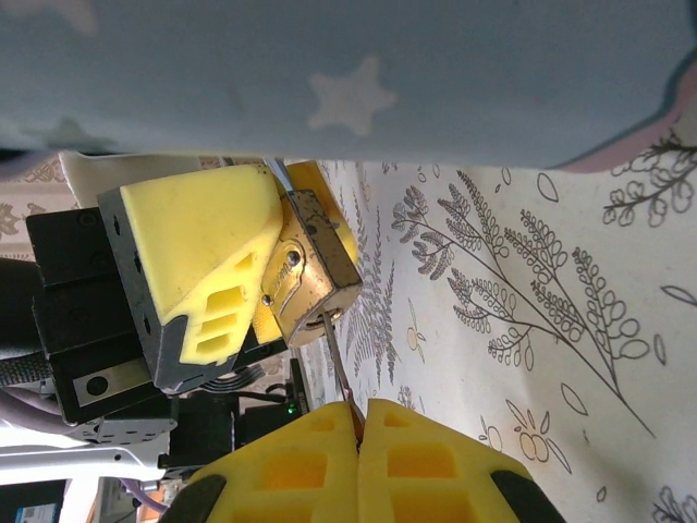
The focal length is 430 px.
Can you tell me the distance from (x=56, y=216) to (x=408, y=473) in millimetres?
132

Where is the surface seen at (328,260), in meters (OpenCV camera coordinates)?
(-0.005, 0.000, 0.087)

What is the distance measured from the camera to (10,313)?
177mm

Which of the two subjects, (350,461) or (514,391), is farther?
(514,391)

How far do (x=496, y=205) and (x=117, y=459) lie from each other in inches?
16.52

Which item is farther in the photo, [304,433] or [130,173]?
[130,173]

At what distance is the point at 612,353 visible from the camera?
0.064 meters

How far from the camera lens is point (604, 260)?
0.064 metres

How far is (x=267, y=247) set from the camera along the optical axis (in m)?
0.094

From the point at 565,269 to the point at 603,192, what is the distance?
0.015 meters

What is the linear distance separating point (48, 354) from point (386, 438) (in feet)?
0.368

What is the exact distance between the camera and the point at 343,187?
23.8cm

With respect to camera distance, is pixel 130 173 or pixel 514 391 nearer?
pixel 514 391

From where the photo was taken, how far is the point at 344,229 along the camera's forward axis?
0.353 feet

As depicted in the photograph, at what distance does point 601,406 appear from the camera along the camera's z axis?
6.6 centimetres

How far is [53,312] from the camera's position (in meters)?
0.130

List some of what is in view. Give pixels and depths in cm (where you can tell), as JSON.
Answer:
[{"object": "thin dark metal key", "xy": [338, 365]}, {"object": "small brass padlock", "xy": [313, 265], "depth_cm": 8.8}]

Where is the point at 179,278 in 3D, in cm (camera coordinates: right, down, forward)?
(-3.8, 0.4, 9.3)
